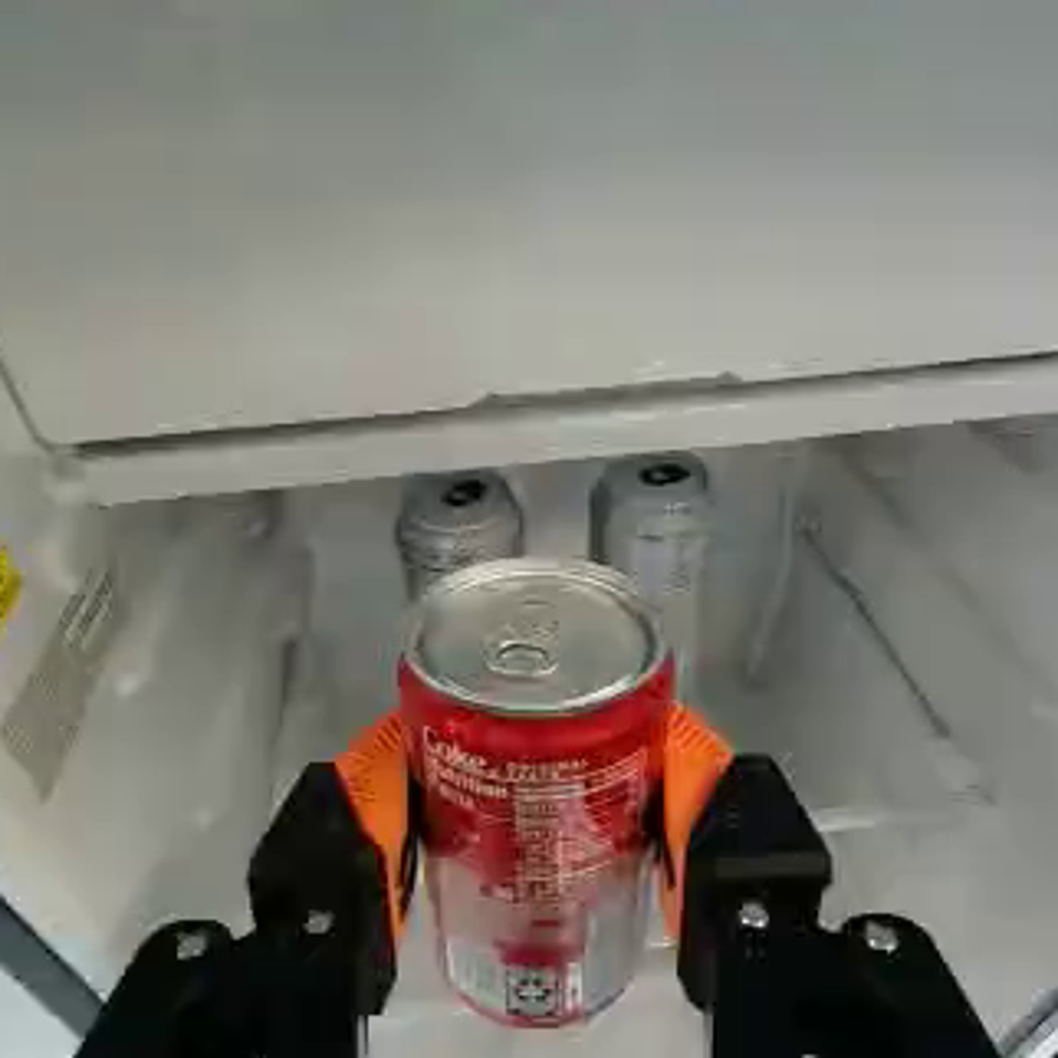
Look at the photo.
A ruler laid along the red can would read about four inches.
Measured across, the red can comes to two inches.
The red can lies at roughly six inches from the camera.
